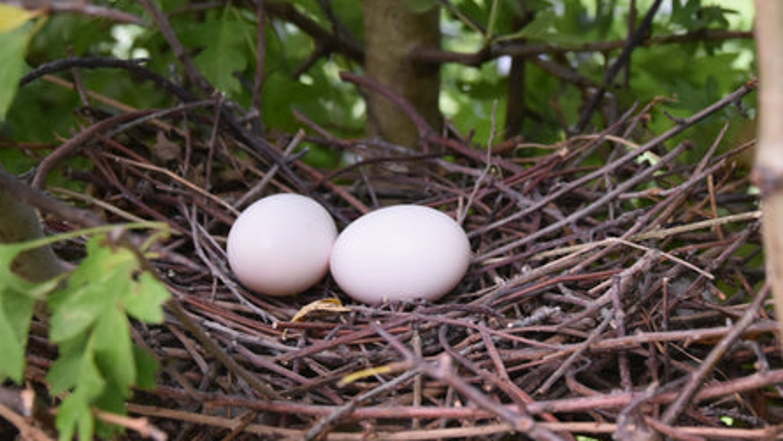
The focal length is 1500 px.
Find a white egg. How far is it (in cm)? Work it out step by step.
Location: (401, 255)
Edges: (332, 264), (469, 246)
Apparent size = sqrt((469 - 332)^2 + (264 - 246)^2) = 138 px
Actual size ≈ 4.1 cm
Distance from the camera = focal length * actual size / apparent size = 1500 * 4.1 / 138 = 44.6 cm
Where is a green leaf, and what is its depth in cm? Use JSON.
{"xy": [99, 343], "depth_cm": 33.5}
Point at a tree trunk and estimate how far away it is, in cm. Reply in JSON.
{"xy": [402, 11], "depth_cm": 53.1}
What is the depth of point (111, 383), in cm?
34.1
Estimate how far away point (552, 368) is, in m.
0.399
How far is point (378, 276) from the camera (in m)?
0.449
